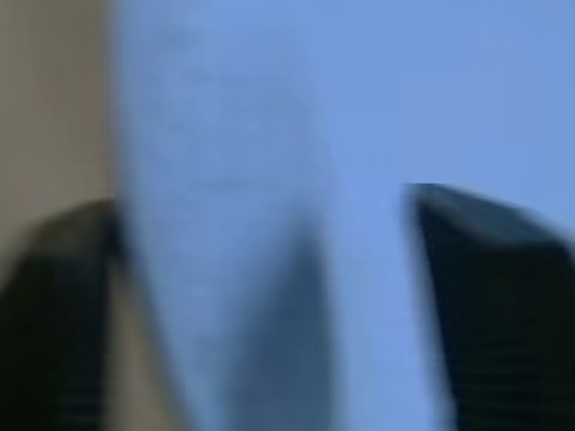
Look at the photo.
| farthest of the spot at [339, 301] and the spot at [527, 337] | The spot at [339, 301]. |
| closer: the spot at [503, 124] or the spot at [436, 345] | The spot at [436, 345]. |
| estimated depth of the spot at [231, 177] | 11.3 cm. |
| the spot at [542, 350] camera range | 7.9 cm. |
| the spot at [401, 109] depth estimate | 13.8 cm. |
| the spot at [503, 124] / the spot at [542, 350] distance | 8.1 cm. |
